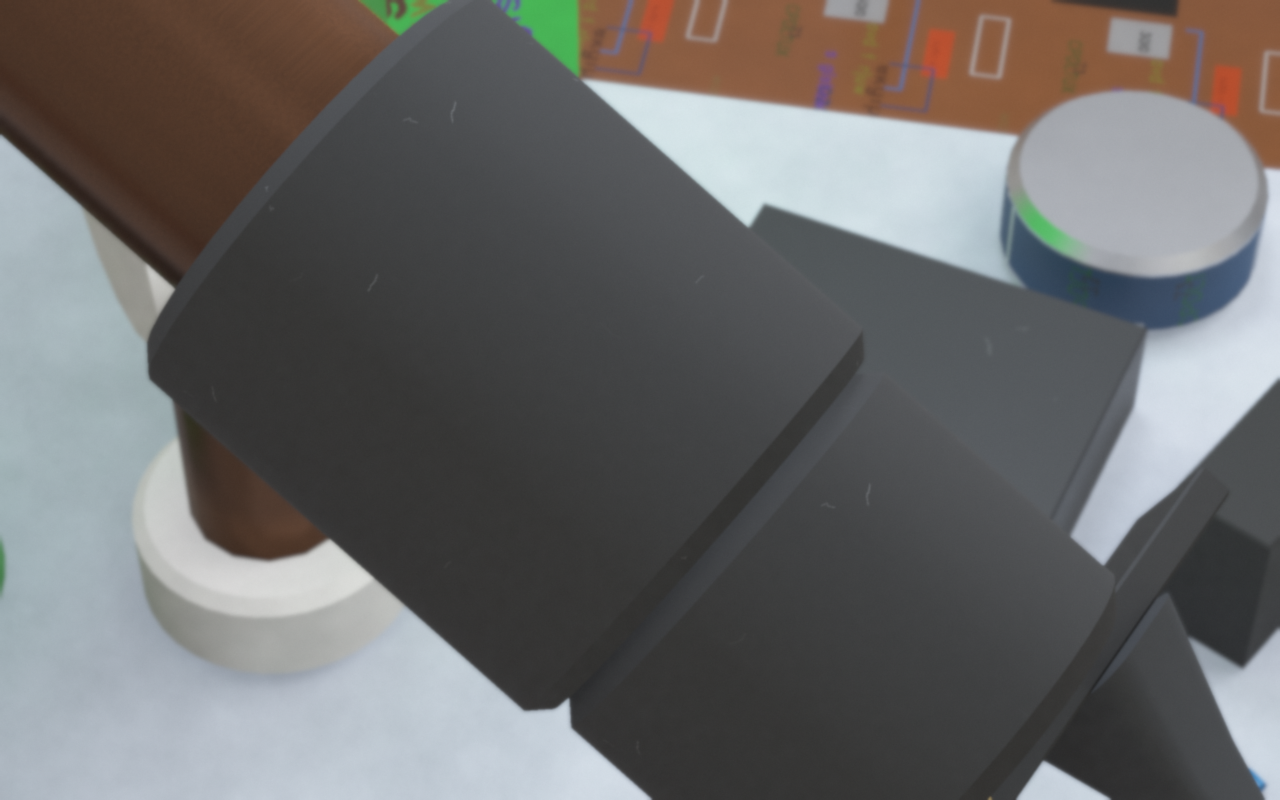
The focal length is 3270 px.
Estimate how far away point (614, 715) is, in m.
0.446
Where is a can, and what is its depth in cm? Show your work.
Location: (1134, 208)
Edges: (1008, 159), (1258, 250)
Apparent size = √((1258 - 1008)² + (250 - 159)²) = 266 px
Actual size ≈ 8.5 cm
Distance = focal length × actual size / apparent size = 3270 × 8.5 / 266 = 104.5 cm
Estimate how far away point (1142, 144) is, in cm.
106.8
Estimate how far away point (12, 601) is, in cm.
98.6
